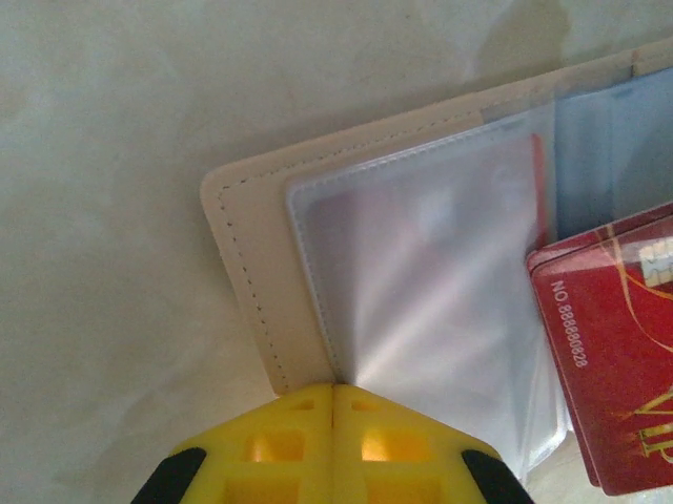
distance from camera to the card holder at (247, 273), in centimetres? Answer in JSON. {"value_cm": 8.1}
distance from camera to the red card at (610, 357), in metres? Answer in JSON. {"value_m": 0.105}
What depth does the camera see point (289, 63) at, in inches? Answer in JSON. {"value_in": 2.9}
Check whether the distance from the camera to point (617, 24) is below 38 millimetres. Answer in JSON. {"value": false}
